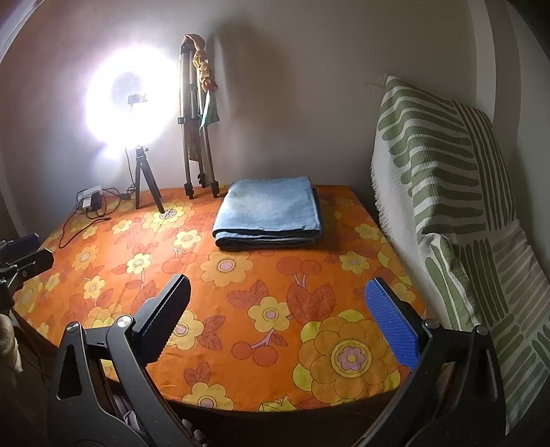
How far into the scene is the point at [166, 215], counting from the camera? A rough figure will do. ~0.55 metres
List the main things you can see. There is a folded blue cloth, a lit ring light on a small black tripod, a taller folded tripod with fabric hanging from it, a flowered table covering, a cable with a white plug or adapter, a green and white striped fabric-covered piece on the right, and two black gripper fingers.
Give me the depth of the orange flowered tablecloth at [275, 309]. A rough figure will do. ~0.32 metres
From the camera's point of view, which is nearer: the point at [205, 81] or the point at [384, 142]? the point at [205, 81]
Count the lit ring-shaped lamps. There is one lit ring-shaped lamp.
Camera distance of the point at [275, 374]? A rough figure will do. ~0.23 metres
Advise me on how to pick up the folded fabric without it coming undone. Grip all the layers together at a folded edge and lift slowly, keeping it level so it stays folded.
